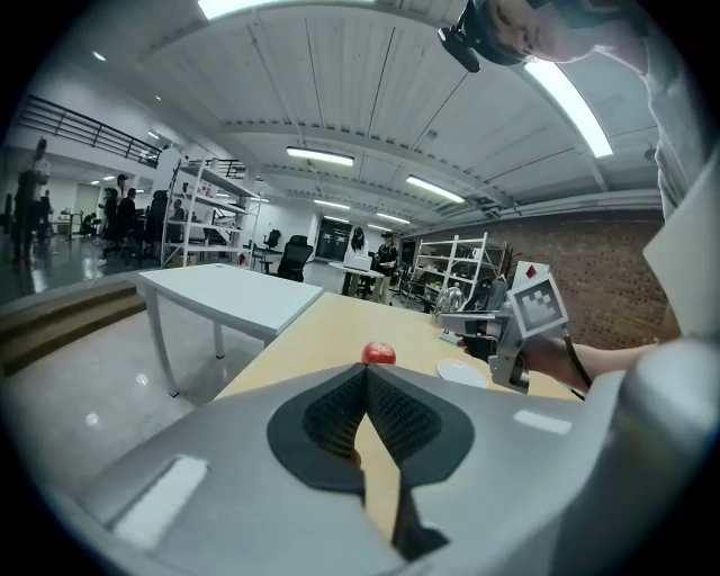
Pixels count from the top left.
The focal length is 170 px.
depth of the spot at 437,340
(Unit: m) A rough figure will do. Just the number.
0.63
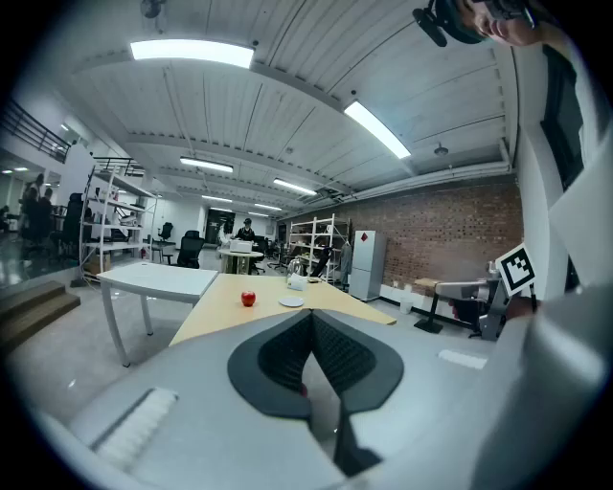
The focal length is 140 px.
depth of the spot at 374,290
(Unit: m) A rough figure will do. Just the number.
2.84
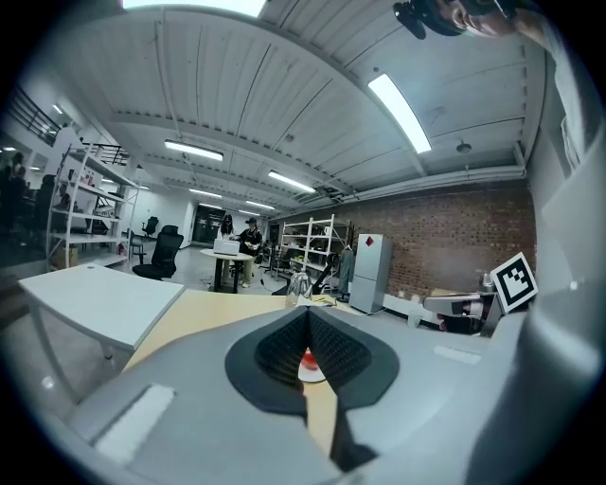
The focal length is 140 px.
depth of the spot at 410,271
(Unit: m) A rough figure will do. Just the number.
2.33
